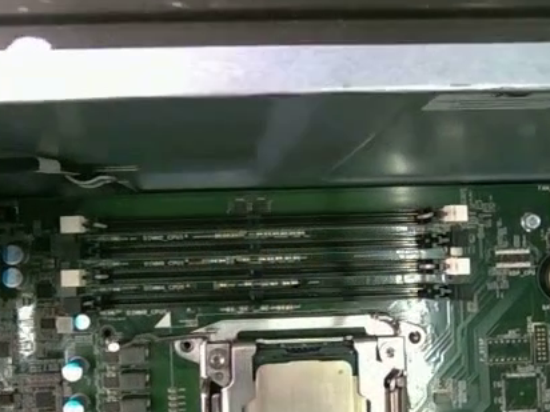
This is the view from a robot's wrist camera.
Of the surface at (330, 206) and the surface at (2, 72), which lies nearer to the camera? surface at (2, 72)
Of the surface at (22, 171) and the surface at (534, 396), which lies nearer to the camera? surface at (22, 171)
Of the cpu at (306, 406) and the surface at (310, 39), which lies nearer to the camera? surface at (310, 39)
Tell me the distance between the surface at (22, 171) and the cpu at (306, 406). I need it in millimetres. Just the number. 135
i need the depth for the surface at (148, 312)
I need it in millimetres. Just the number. 210
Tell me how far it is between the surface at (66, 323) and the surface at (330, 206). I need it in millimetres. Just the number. 117
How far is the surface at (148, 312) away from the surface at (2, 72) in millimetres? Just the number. 155
